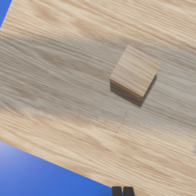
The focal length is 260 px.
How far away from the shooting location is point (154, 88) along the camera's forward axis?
0.313 meters

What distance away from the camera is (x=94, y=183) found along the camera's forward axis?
31.7 cm

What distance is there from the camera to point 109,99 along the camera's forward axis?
316mm

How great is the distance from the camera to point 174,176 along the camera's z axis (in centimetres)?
31.0

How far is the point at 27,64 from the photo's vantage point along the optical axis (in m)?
0.323

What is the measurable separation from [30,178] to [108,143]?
0.105 meters

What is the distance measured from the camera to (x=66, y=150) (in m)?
0.317

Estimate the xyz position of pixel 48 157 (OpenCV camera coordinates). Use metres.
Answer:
(-0.061, 0.073, 0.318)

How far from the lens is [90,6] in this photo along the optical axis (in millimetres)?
320

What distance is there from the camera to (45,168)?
32.0cm

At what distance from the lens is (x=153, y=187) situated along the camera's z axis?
1.019ft

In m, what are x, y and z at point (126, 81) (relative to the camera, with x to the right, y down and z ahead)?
(0.030, -0.018, 0.274)

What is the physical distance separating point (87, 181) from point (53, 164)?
47 millimetres

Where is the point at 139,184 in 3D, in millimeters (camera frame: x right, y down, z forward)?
(50, 106, 312)

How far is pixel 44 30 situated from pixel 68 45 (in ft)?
0.116
